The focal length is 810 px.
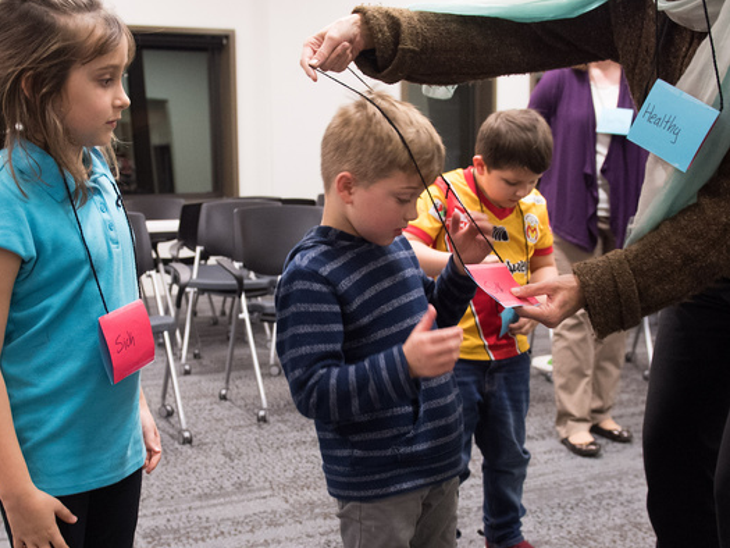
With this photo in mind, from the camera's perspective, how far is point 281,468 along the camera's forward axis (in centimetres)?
295

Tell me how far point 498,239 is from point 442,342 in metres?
0.88

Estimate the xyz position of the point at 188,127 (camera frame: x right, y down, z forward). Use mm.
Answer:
(-1578, -1308, 7100)

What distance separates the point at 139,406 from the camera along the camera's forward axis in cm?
129

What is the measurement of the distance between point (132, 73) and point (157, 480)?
4833mm

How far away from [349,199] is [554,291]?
0.33m

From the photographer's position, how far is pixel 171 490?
2.73 m

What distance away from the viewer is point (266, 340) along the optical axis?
518cm

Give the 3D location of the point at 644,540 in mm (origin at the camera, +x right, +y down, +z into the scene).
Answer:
(792, 758, 2406)

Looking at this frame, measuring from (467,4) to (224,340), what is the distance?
411 cm

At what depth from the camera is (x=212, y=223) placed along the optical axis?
14.4ft

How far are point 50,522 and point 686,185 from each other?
0.96m

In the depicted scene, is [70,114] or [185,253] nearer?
[70,114]

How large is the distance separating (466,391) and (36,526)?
1169mm

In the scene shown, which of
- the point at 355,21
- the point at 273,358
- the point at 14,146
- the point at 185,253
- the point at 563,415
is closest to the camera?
the point at 14,146

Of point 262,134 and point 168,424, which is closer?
point 168,424

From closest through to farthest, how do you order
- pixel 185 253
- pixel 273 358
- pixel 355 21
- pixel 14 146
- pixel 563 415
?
pixel 14 146
pixel 355 21
pixel 563 415
pixel 273 358
pixel 185 253

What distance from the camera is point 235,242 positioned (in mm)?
3878

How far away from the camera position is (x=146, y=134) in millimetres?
6991

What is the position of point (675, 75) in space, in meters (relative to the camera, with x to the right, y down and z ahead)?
(0.46, -0.30, 1.24)

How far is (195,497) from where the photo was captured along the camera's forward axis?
268 centimetres

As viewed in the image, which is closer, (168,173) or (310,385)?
(310,385)

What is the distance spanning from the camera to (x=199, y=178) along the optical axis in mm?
7184
